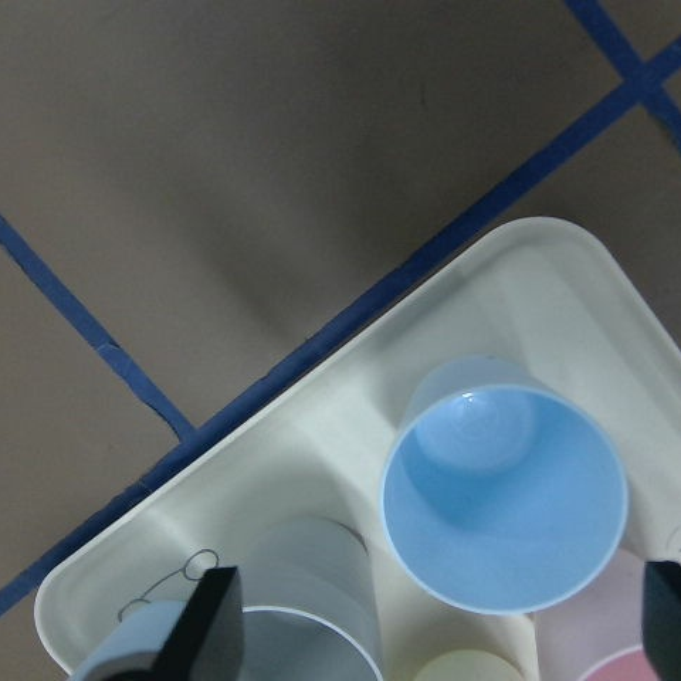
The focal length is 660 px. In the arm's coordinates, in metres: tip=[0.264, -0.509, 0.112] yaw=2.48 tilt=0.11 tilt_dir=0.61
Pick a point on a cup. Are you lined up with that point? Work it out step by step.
Cup: at (504, 497)
Going straight down, the gripper lands at: (426, 433)
Gap right in the picture ≈ 0.029 m
Gap up in the picture ≈ -0.019 m
Picture right, in the arm's axes = (cos(yaw), sin(yaw)) = (cos(2.48), sin(2.48)) = (-0.789, 0.614)
Picture up, in the arm's axes = (-sin(yaw), cos(yaw)) = (-0.614, -0.789)
Move = gap right * picture right + gap up * picture up = 0.029 * (-0.789, 0.614) + (-0.019) * (-0.614, -0.789) = (-0.011, 0.033) m
Target = tip + move = (0.264, -0.509) + (-0.011, 0.033) = (0.253, -0.476) m
Length of the move = sqrt((-0.011)^2 + 0.033^2) = 0.035 m
Lined up (within 0.02 m)? 0.035 >= 0.02, so no
